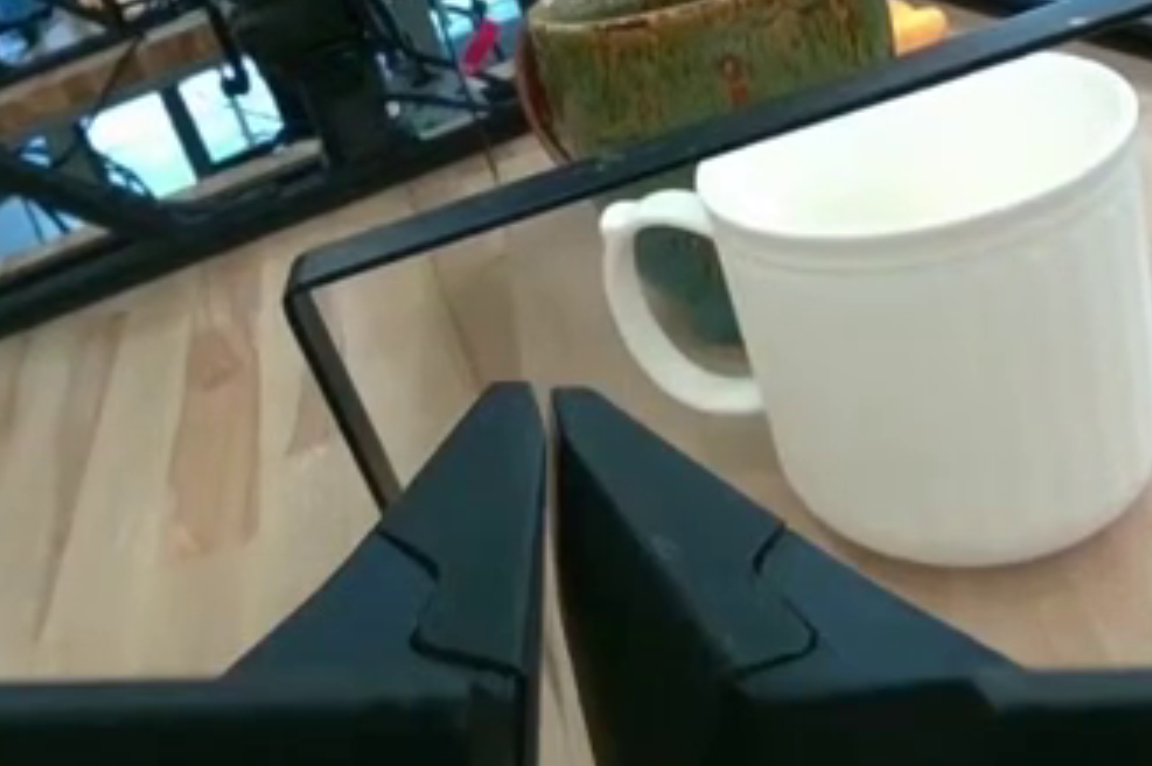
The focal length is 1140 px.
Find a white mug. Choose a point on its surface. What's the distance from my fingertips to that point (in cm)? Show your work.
Where the fingertips would meet: at (574, 437), depth ≈ 10.9 cm
White mug: at (929, 239), depth ≈ 19.9 cm
Ahead = object depth − fingertip depth = 19.9 − 10.9 = 9.0 cm
Right of the fingertips ≈ 7.1 cm
Down from the fingertips ≈ -1.9 cm
Total distance = √(ahead² + right² + down²) = √(9.0² + 7.1² + (-1.9)²) = 11.6 cm
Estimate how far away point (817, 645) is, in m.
0.06
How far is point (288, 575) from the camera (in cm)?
40.7
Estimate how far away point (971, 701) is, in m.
0.04
